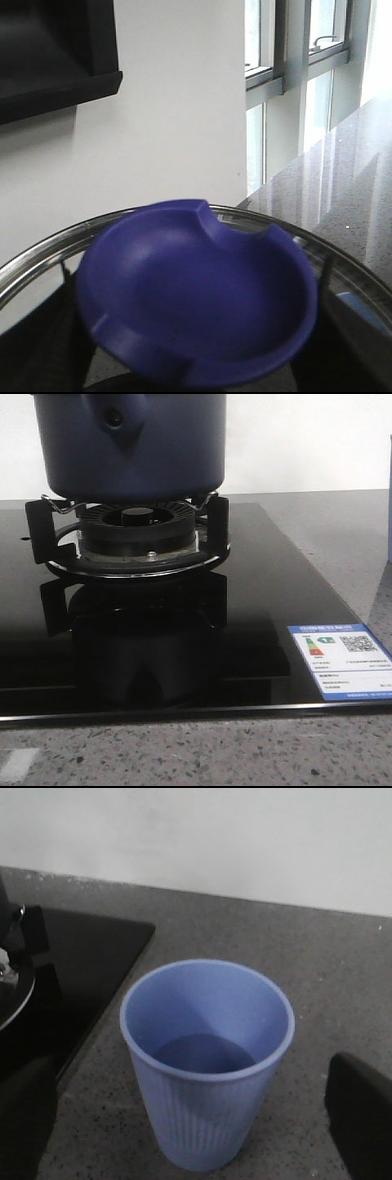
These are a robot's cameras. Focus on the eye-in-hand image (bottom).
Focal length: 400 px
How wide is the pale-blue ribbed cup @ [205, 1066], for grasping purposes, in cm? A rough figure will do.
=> I'd put it at 8 cm.
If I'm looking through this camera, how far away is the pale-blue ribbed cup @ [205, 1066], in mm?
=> 248 mm or so.
